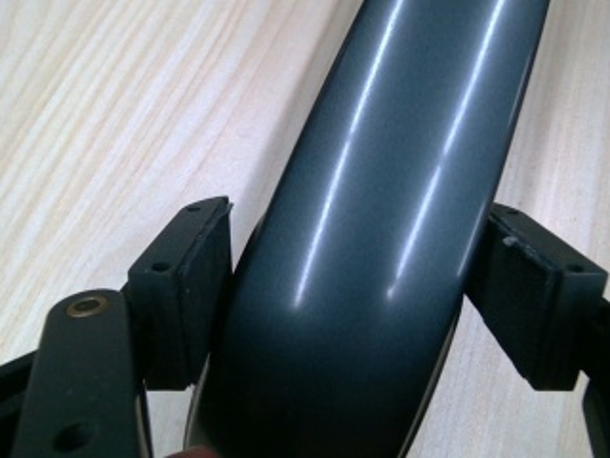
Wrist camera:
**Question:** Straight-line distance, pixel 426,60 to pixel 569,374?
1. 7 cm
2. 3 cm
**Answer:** 1

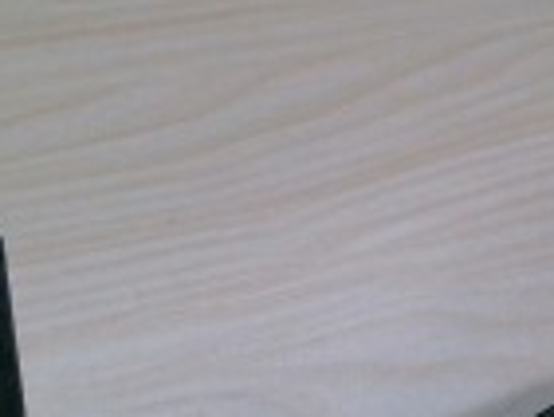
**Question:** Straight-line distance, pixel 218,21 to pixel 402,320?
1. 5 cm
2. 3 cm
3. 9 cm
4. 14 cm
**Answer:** 4

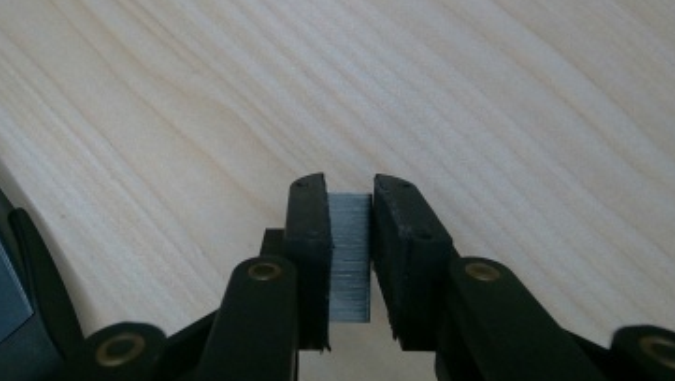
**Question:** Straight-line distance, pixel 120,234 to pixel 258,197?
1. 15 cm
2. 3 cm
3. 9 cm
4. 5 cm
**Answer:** 4

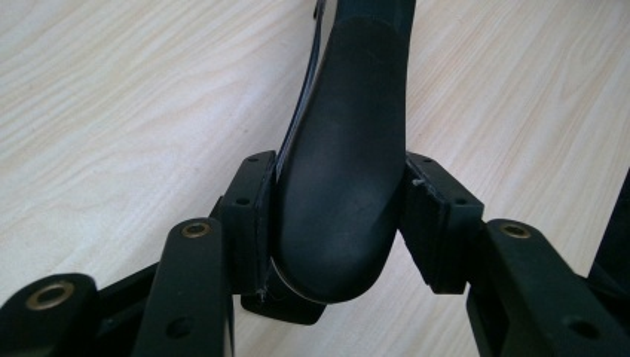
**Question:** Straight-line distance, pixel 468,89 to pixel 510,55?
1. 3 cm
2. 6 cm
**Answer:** 2

